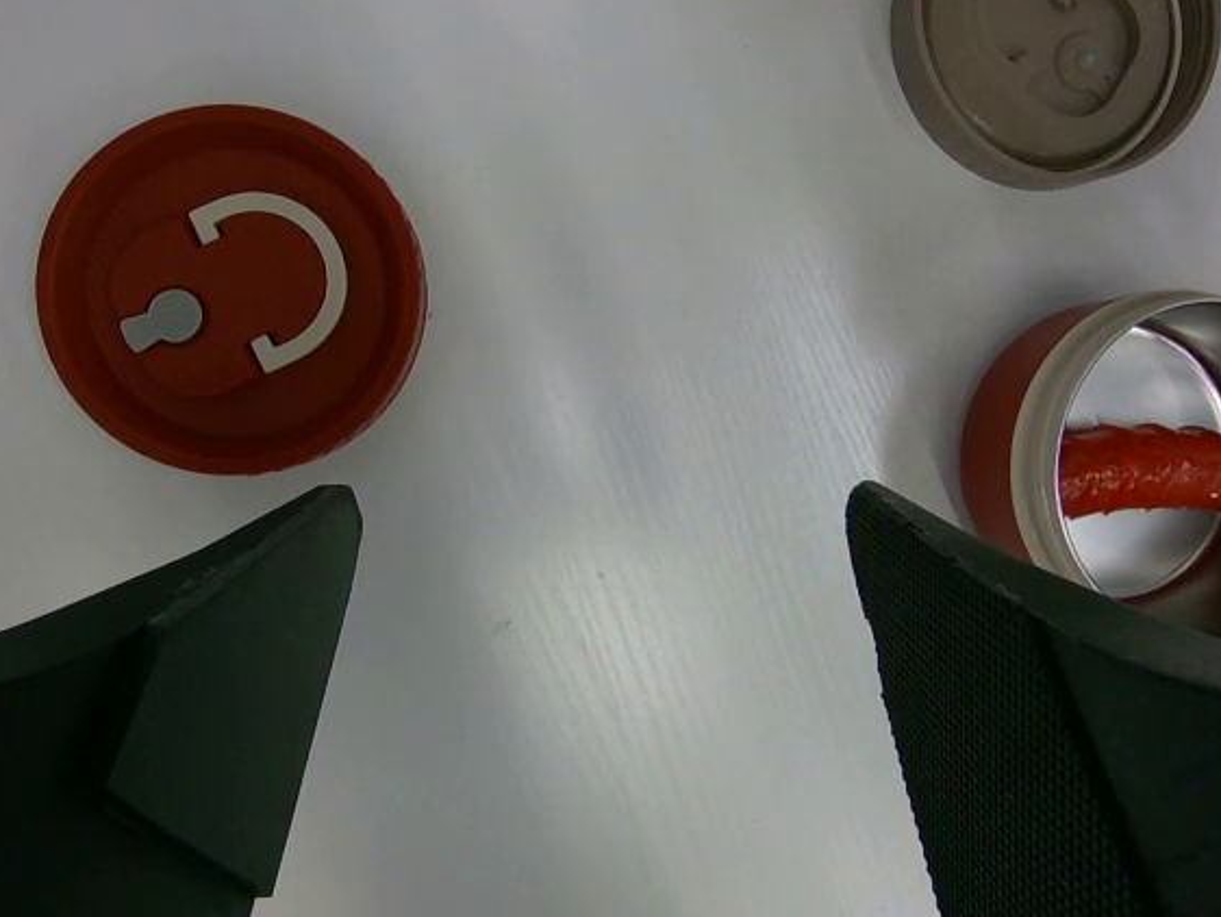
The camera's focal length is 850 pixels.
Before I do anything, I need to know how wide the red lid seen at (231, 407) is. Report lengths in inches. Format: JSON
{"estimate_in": 4.5}
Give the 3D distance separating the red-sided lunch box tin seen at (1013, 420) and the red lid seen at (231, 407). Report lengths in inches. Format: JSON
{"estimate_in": 9.7}
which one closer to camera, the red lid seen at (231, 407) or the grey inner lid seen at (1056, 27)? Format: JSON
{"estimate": "red lid"}
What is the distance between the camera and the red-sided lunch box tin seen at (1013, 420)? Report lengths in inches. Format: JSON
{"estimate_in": 10.6}
